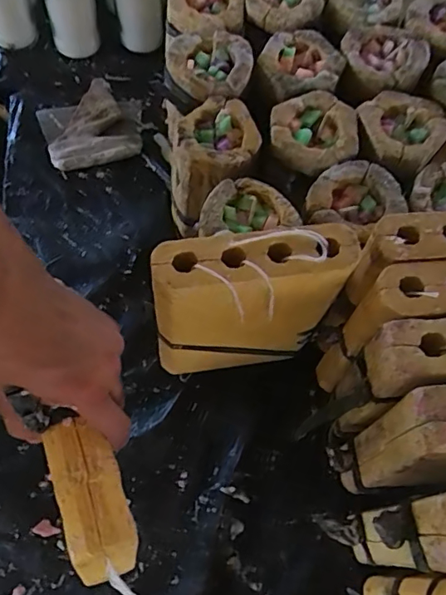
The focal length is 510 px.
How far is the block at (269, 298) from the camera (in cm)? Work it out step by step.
Endpoints: (151, 282), (361, 253)
Physical span ≈ 20.0 cm
Span in pixels = sqrt((361 - 151)^2 + (282 - 253)^2) = 212 px
Depth = focal length * physical span / span in pixels = 510 * 20.0 / 212 = 48.1 cm
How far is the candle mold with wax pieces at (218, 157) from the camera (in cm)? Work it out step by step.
Endpoints: (195, 108), (194, 235)
Physical span ≈ 13.9 cm
Span in pixels = sqrt((195 - 194)^2 + (235 - 108)^2) = 127 px
Depth = focal length * physical span / span in pixels = 510 * 13.9 / 127 = 55.8 cm
